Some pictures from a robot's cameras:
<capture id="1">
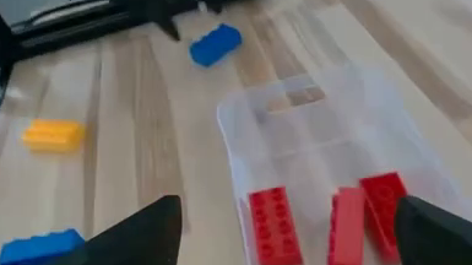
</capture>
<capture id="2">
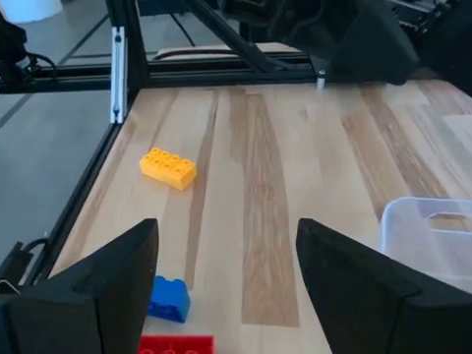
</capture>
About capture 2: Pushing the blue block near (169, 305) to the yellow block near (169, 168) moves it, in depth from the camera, farther
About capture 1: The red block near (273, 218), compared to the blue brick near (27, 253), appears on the right side in the image.
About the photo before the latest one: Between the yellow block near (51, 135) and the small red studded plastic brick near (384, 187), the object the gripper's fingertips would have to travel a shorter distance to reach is the small red studded plastic brick.
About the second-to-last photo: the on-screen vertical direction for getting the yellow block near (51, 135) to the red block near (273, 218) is down
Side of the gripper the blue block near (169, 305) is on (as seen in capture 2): left
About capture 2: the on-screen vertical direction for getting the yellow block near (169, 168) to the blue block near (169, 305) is down
